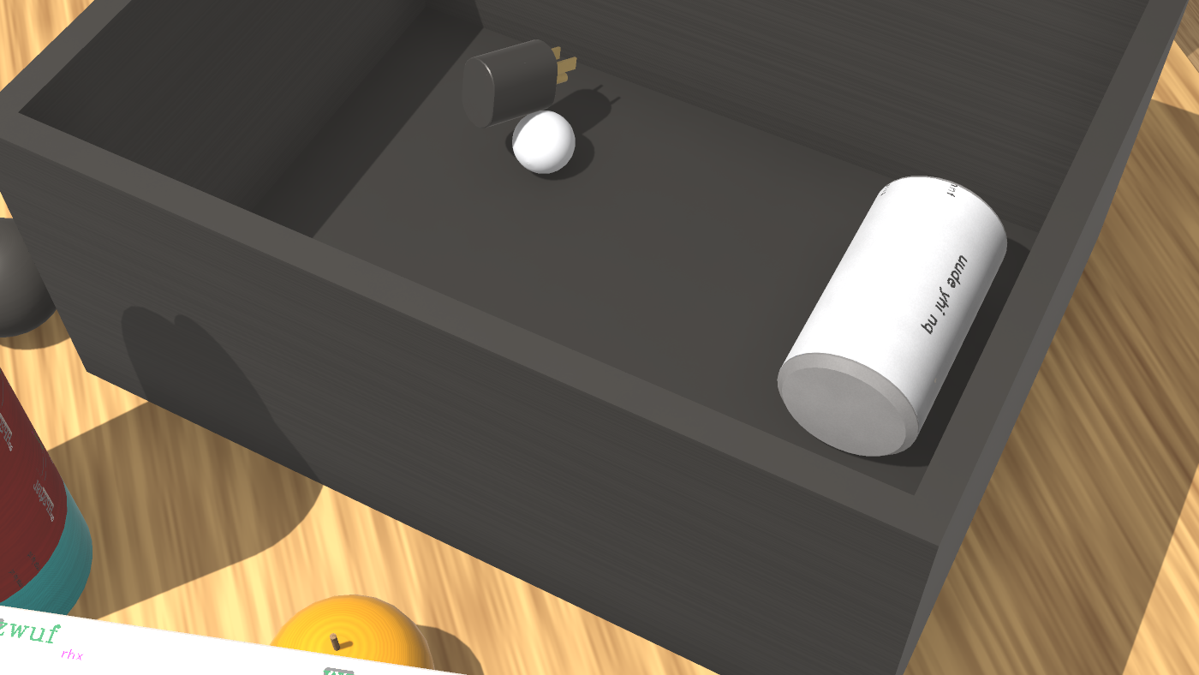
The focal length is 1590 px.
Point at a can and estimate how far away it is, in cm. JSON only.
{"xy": [893, 317], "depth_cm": 68.4}
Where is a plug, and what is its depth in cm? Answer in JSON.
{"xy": [512, 82], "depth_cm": 77.8}
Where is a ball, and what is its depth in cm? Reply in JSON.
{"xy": [543, 141], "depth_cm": 79.7}
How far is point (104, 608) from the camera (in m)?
0.683
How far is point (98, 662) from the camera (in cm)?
44.3
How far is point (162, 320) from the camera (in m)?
0.669
